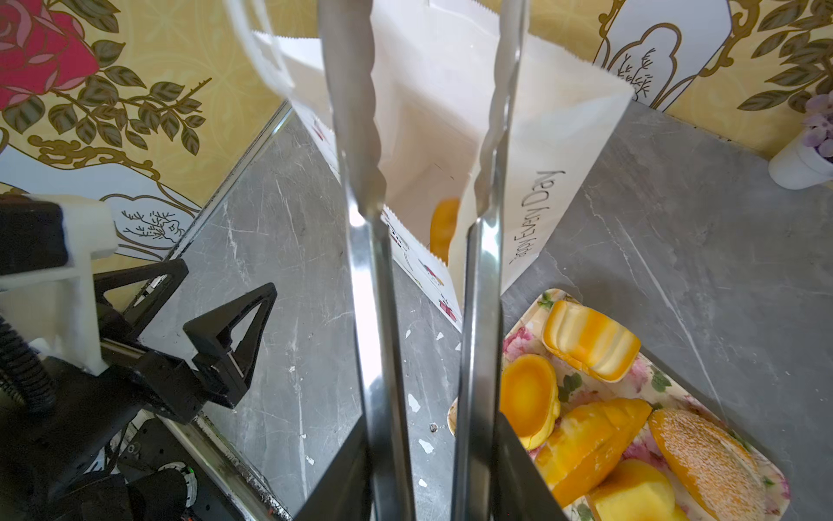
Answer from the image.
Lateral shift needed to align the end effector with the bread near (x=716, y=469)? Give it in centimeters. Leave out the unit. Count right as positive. 26.8
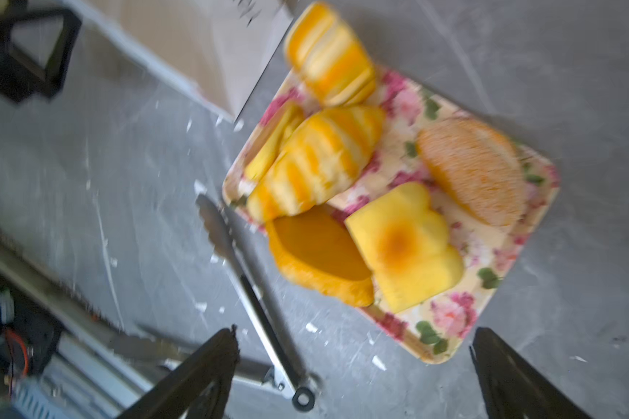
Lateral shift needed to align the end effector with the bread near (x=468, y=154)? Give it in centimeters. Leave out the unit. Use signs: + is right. 9.9
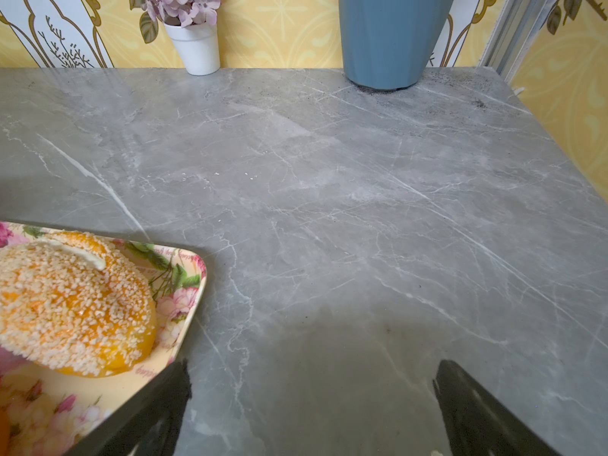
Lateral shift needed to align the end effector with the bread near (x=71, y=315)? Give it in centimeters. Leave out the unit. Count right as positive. -12.2
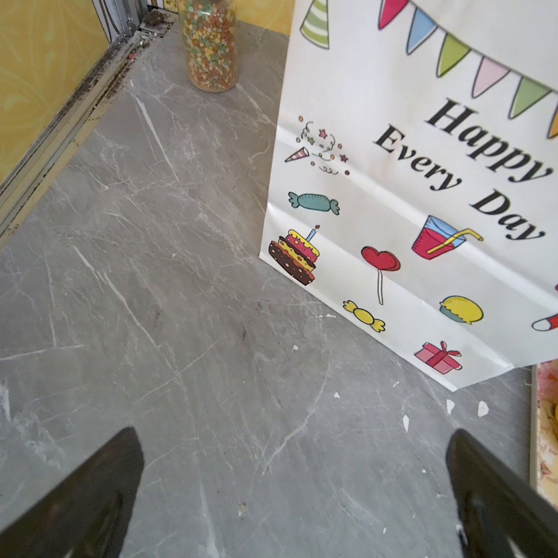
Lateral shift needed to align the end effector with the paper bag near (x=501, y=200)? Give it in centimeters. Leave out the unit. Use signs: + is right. 9.7
